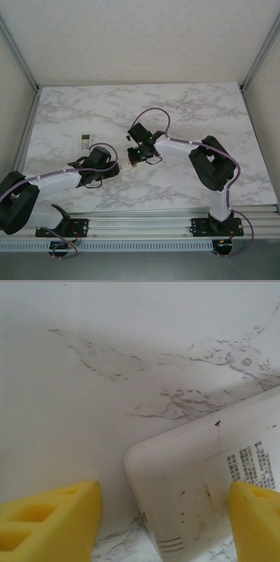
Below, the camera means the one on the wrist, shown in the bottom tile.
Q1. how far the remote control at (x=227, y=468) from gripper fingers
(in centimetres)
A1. About 2.7 cm.

